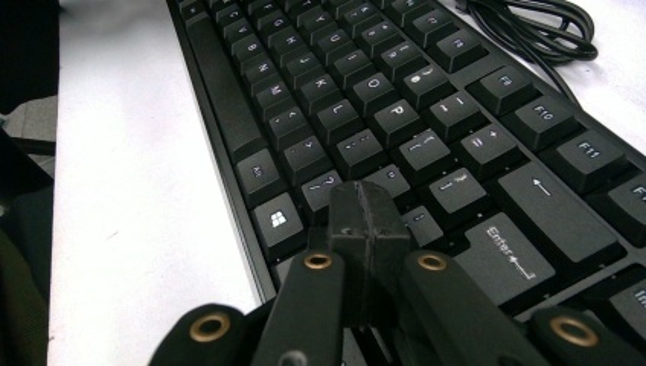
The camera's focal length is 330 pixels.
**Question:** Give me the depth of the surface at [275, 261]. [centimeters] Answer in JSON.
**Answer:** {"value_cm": 11.4}

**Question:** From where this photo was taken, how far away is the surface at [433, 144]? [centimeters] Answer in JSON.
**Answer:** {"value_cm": 11.8}

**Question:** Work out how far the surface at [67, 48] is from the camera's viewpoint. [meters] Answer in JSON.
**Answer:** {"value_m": 0.256}

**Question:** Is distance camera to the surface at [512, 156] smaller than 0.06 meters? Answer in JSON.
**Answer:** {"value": false}

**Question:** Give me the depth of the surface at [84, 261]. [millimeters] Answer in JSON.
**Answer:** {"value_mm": 150}

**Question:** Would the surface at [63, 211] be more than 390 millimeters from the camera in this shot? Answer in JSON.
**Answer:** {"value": false}

